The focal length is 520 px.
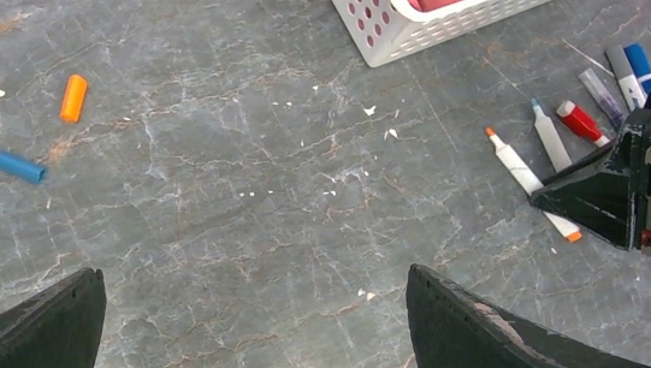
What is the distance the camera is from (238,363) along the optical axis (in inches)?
12.97

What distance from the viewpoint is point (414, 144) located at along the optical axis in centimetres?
42.0

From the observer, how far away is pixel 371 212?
391 millimetres

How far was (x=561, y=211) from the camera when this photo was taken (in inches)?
16.29

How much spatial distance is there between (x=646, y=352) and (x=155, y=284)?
0.38 meters

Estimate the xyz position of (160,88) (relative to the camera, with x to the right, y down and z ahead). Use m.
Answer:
(-0.119, -0.069, 0.366)

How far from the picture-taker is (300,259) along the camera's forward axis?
364 millimetres

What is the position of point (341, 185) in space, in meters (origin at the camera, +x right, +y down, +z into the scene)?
(0.010, 0.002, 0.389)

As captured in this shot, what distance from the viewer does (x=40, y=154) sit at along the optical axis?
0.33 m

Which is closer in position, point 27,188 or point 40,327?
point 40,327

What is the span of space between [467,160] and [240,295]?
21.2cm

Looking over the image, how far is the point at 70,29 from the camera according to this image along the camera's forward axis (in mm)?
357

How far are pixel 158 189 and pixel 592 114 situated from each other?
0.38 m

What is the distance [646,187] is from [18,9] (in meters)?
0.43

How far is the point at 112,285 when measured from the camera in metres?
0.32

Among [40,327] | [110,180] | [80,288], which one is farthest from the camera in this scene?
[110,180]

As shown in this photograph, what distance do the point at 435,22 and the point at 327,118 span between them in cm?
9.9

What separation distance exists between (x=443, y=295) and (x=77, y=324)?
3.40 inches

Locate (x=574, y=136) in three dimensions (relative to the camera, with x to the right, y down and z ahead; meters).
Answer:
(0.209, -0.039, 0.473)

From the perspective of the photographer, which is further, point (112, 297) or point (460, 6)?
point (460, 6)

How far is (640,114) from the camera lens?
333 mm

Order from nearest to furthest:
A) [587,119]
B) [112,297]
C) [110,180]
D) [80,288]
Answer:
[80,288] < [112,297] < [110,180] < [587,119]

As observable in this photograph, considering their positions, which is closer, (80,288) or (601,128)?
(80,288)
